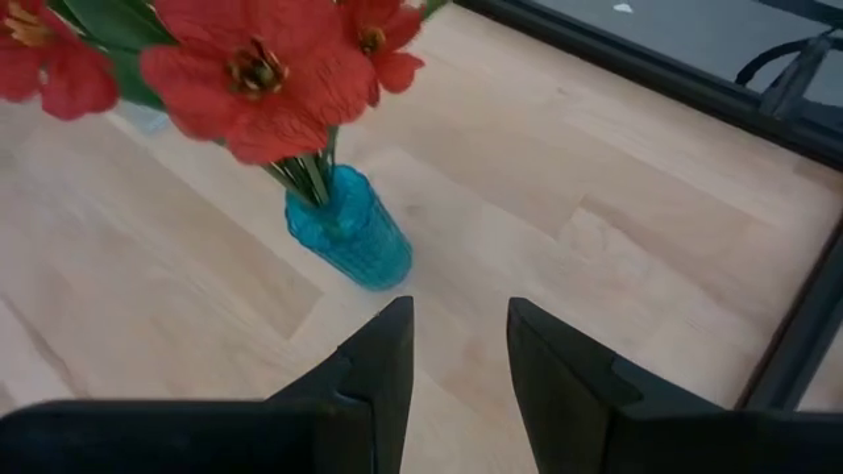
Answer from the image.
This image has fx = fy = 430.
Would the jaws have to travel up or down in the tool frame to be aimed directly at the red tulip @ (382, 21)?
Up

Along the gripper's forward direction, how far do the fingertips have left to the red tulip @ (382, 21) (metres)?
0.047 metres

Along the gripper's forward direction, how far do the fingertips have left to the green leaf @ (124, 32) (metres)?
0.006 metres

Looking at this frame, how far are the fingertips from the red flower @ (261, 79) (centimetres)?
7.0 centimetres

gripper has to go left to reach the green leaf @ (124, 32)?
Yes

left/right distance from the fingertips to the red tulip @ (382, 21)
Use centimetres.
Left 2.3 centimetres

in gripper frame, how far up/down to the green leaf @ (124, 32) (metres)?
Up 0.066 metres

